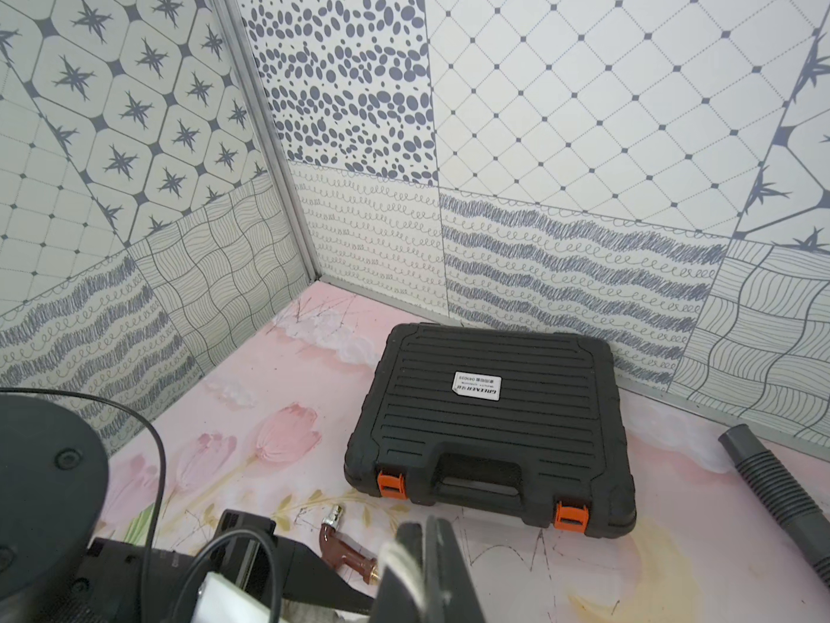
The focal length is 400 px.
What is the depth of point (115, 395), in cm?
71.1
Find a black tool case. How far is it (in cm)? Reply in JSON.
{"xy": [526, 454], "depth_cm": 51.0}
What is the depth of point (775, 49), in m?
0.374
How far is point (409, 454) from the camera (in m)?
0.528
